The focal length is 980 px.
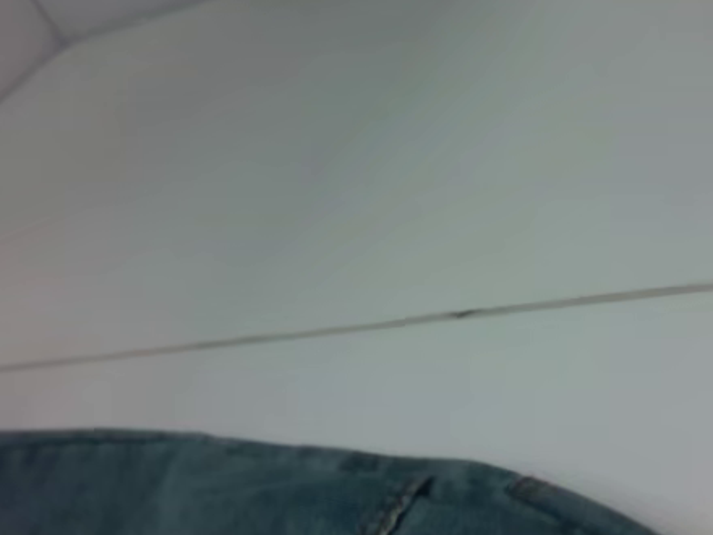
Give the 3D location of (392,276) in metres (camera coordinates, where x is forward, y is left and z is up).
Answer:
(0.456, -0.017, -0.004)

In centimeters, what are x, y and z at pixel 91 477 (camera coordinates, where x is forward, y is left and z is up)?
(42.0, 11.0, -8.7)

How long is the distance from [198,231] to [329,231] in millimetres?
112

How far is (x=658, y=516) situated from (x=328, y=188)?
0.33 meters

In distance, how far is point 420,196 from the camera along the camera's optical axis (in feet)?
1.68

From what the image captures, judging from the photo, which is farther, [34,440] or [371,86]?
[371,86]

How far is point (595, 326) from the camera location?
36.1cm

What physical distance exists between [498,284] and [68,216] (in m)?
0.42

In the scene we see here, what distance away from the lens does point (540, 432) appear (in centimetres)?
32.9

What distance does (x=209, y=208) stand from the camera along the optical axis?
0.62 m

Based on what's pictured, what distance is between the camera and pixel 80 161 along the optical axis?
827 mm

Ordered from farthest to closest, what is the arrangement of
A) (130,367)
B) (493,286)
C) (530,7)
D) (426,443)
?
(530,7), (130,367), (493,286), (426,443)

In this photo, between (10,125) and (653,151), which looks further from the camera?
(10,125)

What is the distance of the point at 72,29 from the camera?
1135mm

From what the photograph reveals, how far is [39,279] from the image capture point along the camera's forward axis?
647 mm

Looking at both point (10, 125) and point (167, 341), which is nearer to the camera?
point (167, 341)

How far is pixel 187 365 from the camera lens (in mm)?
471

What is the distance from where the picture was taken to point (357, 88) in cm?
69.0

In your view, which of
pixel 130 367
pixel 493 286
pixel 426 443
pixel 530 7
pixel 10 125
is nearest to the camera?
pixel 426 443

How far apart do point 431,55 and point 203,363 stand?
0.31 m

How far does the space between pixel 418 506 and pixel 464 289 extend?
14.5cm

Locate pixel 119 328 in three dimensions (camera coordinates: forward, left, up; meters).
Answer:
(0.537, 0.127, -0.033)

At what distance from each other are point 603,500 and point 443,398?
0.287 feet
